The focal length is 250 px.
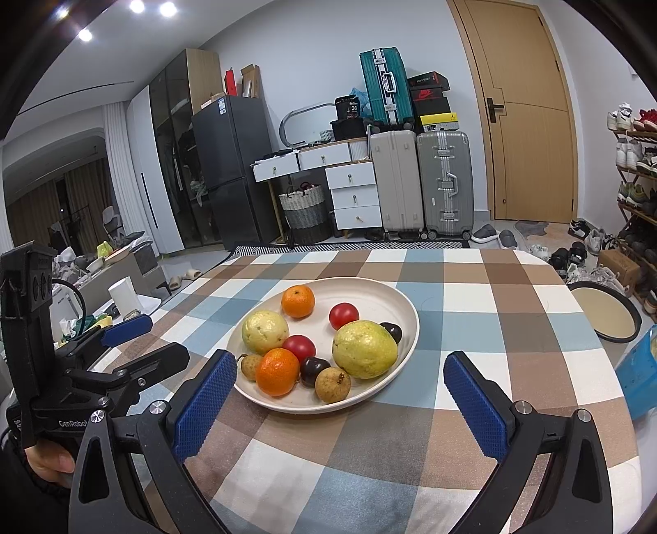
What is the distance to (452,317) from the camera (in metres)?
0.261

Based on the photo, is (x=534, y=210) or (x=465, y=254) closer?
(x=465, y=254)

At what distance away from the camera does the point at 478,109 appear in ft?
5.291

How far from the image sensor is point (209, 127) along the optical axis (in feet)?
6.212

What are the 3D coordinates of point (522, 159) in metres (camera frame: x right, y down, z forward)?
(1.729, -1.182, 1.696)

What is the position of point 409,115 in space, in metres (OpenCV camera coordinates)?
(0.494, -1.211, 1.464)

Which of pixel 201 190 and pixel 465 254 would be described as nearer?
pixel 465 254

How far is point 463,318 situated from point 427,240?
5.415 feet

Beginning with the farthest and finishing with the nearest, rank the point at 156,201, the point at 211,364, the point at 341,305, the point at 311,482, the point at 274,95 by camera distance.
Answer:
the point at 156,201 > the point at 274,95 > the point at 341,305 > the point at 311,482 > the point at 211,364

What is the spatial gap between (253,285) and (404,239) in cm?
159.3

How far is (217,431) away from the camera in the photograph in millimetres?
175

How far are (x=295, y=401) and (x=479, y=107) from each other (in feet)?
8.401

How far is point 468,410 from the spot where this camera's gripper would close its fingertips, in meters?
0.071

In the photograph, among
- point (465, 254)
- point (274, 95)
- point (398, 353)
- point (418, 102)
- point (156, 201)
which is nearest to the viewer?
point (398, 353)

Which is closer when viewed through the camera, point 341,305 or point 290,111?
point 341,305

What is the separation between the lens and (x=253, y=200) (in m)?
2.198

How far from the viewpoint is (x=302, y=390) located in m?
0.205

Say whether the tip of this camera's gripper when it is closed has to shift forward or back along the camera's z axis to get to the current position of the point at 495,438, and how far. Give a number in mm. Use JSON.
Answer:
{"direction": "back", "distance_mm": 74}

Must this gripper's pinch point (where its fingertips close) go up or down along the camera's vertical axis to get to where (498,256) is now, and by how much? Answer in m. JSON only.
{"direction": "up", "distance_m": 0.084}

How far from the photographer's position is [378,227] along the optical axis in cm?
195.9

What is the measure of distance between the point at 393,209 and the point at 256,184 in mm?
1324

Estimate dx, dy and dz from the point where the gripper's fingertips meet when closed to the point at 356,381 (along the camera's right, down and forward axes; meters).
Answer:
(0.013, 0.047, 0.076)

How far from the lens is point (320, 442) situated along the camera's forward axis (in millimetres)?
162

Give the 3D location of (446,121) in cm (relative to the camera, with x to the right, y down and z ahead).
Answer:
(77.3, -118.4, 144.1)

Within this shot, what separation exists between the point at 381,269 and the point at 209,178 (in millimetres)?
2572

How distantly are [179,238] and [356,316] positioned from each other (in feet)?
12.082

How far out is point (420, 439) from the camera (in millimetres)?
148
